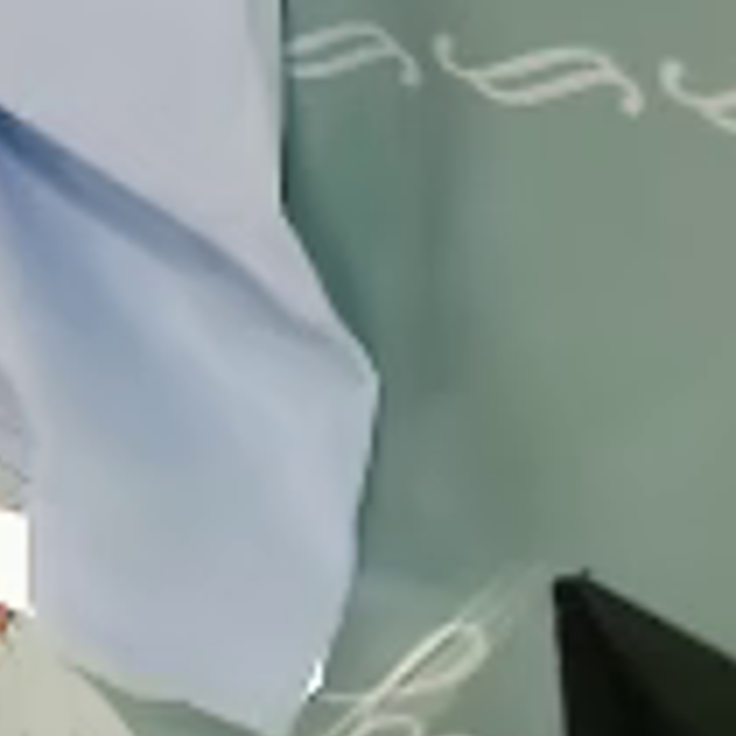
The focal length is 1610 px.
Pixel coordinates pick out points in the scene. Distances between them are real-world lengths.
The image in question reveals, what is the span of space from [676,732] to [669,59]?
4.07 inches

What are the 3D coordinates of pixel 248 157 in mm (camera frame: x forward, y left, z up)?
(267, 20, 35)

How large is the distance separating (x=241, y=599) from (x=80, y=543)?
3.2 centimetres

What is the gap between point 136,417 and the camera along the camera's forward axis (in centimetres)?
28.7

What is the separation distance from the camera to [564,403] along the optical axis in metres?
0.249

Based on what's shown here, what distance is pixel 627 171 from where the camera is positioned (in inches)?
9.21

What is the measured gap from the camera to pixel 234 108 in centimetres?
26.7

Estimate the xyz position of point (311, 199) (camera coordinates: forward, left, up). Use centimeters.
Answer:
(26.4, 0.9, 2.8)

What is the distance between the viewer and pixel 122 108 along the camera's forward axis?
0.278 m

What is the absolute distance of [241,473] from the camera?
282mm

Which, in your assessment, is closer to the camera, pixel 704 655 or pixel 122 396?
pixel 704 655

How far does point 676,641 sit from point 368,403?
0.322 ft

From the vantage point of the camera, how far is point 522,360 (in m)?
0.251

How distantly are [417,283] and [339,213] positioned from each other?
0.017 m

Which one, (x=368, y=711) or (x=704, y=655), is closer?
(x=704, y=655)

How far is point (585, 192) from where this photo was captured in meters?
0.238

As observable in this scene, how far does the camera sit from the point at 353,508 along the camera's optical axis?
0.273m

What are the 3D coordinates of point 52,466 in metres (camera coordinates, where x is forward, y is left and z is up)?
(0.292, 0.058, -0.018)

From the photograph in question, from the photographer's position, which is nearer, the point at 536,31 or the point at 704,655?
the point at 704,655

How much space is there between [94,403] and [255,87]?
66 millimetres
